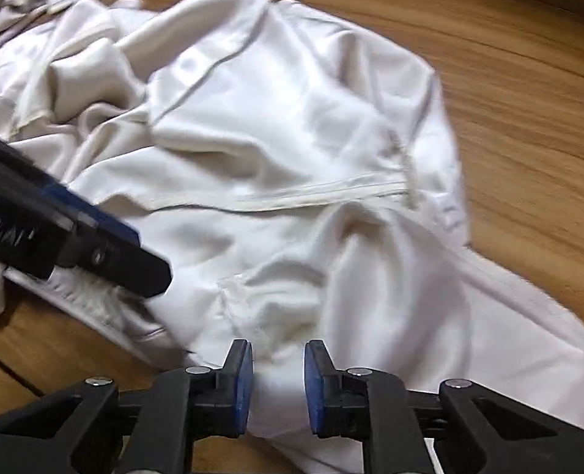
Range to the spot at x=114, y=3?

41.8 centimetres.

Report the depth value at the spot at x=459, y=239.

23.1 centimetres.

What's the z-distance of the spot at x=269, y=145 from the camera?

24.8 centimetres.

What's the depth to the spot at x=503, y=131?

27.6 centimetres.

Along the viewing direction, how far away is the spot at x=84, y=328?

25.9 centimetres.

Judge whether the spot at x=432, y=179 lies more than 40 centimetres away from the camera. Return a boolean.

False

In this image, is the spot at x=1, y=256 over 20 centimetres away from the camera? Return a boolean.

False

